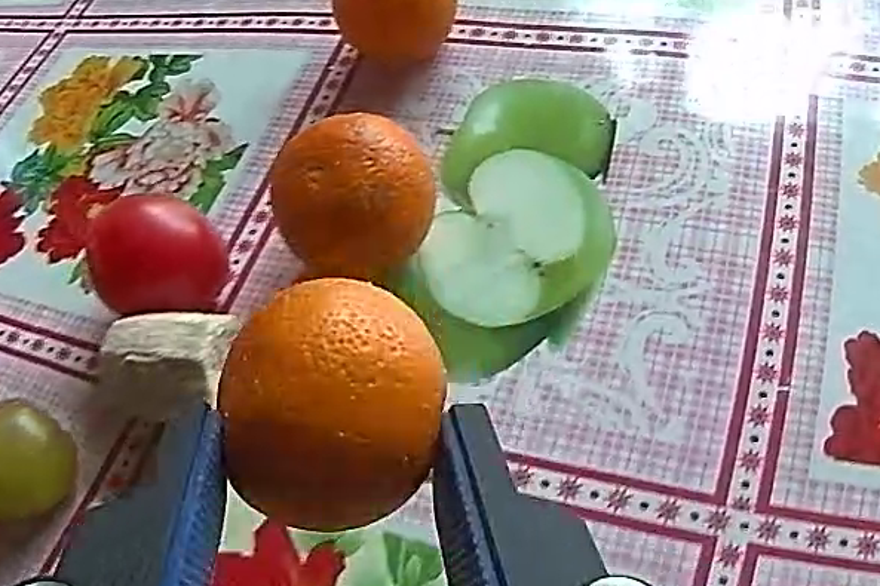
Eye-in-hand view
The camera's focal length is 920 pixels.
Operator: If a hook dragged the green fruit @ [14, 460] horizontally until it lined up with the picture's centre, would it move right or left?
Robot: right
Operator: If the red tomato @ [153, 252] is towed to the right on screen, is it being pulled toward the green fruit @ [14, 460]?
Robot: no
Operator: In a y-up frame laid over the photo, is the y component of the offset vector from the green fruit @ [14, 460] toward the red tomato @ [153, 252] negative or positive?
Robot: positive
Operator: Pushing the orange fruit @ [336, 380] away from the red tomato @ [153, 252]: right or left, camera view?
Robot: right
